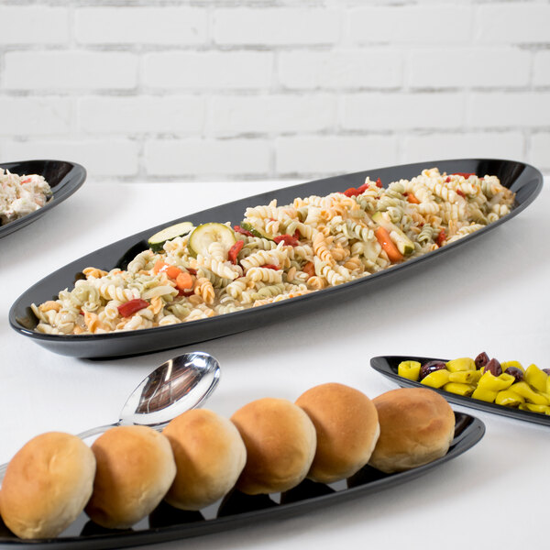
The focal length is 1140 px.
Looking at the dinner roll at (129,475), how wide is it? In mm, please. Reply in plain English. Around 66 mm across.
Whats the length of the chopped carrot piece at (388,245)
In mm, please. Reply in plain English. 36 mm.
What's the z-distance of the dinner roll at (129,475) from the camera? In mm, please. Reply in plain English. 691 mm.
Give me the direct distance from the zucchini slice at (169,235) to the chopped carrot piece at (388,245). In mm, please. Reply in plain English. It's about 209 mm.
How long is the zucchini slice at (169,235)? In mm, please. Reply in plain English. It measures roughly 46 mm.
